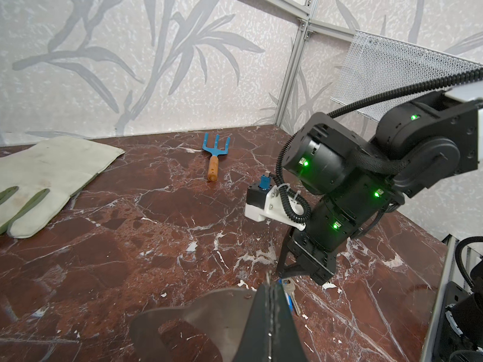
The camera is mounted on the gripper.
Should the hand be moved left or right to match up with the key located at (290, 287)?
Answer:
Right
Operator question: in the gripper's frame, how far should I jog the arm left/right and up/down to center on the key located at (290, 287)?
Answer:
Right by 0.03m / down by 0.21m
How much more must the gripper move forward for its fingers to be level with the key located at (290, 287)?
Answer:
~0.16m
